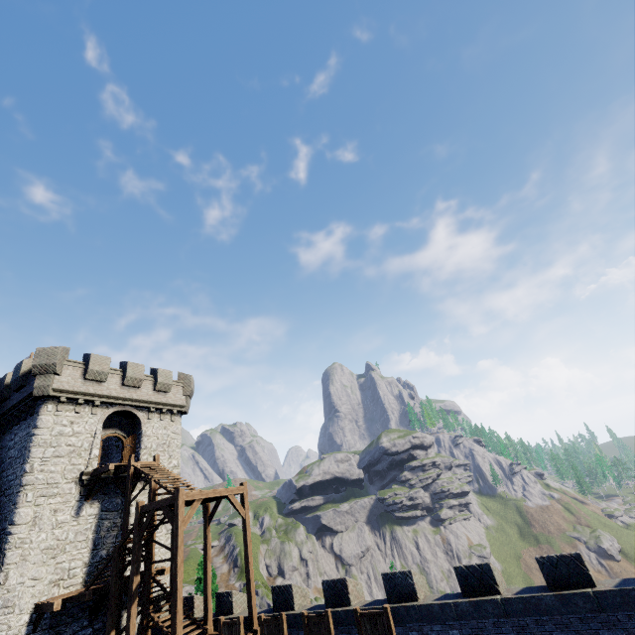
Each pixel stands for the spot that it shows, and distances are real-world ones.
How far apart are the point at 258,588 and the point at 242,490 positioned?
173ft

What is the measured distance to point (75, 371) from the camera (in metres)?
21.5

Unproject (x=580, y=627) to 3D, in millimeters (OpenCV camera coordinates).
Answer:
(7940, 9346, 9570)

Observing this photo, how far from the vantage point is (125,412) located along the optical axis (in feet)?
78.2

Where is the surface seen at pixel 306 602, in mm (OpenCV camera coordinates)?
(-542, 13561, 15094)

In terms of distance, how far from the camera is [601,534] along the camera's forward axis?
253 ft

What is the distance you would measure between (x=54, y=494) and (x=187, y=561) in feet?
202

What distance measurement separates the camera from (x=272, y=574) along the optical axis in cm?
6981

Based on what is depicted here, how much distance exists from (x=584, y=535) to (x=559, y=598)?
10015cm

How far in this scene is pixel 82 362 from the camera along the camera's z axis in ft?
72.4

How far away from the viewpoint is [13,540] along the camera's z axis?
53.3 ft

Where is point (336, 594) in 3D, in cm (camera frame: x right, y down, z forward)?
(83, 1196, 1370)

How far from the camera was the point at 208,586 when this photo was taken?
16.1 meters

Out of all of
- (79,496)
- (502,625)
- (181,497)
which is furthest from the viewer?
(79,496)

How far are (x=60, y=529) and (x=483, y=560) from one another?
90.1 meters

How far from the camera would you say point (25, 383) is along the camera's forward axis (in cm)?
2080

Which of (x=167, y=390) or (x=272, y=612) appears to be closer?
(x=272, y=612)

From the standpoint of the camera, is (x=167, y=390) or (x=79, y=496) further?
(x=167, y=390)

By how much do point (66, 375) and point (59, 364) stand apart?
0.92m

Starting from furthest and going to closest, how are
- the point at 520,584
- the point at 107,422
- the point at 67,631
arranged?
1. the point at 520,584
2. the point at 107,422
3. the point at 67,631

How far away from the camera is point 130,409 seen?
23797 millimetres

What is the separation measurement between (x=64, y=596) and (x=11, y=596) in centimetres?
238

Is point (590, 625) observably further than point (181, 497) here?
No
